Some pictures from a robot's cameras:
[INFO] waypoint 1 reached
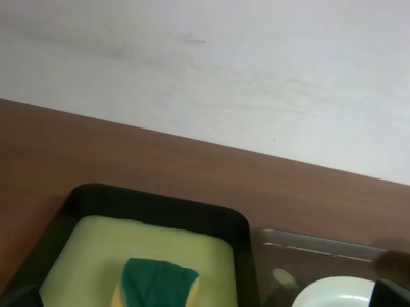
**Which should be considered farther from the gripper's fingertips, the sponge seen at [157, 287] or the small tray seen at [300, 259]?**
The small tray

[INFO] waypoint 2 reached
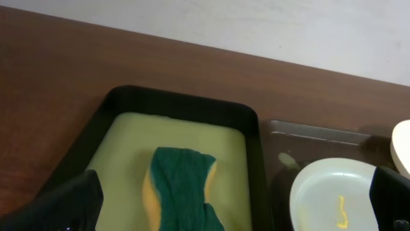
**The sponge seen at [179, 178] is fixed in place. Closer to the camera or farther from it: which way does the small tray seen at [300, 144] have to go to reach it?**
Closer

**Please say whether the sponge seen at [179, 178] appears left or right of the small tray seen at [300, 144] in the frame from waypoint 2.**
Left

